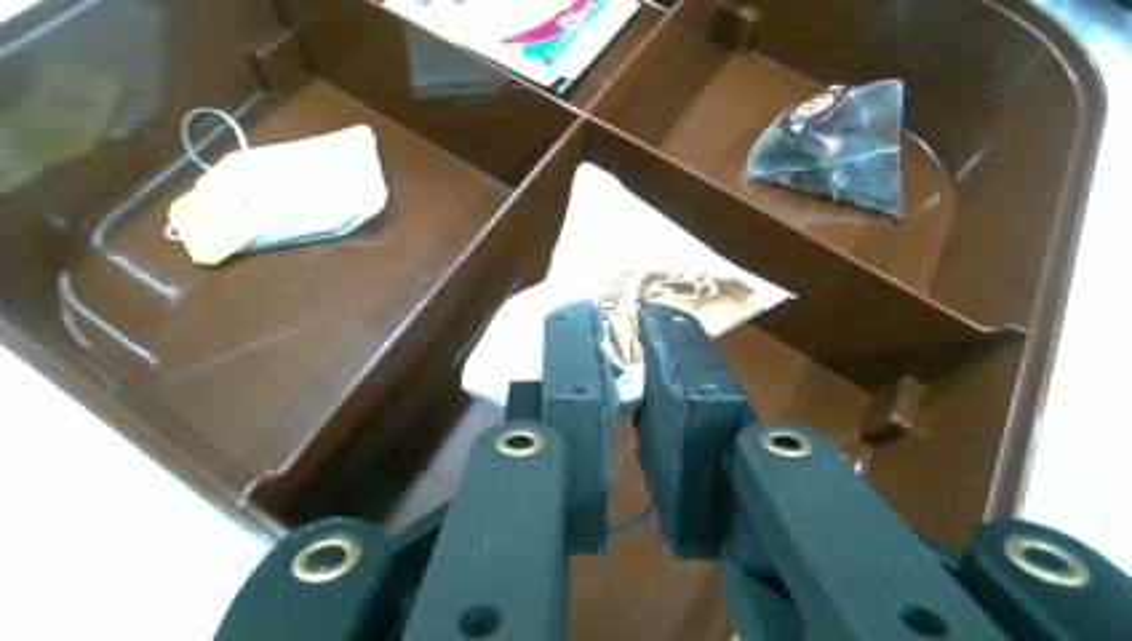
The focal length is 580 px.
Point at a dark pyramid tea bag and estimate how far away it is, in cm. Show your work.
Location: (836, 129)
Endpoints: (754, 148), (901, 148)
Apparent span = 901 − 754 = 147 px
True span ≈ 5.0 cm
Depth = focal length × true span / apparent span = 580 × 5.0 / 147 = 19.7 cm
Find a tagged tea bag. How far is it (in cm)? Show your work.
Location: (284, 201)
Endpoints: (192, 185), (386, 205)
Apparent span = √((386 − 192)² + (205 − 185)²) = 195 px
True span ≈ 6.4 cm
Depth = focal length × true span / apparent span = 580 × 6.4 / 195 = 19.0 cm
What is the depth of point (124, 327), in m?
0.171
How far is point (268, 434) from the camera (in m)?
0.163
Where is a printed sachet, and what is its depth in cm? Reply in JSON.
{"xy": [527, 28], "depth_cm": 23.4}
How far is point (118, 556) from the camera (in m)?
0.149
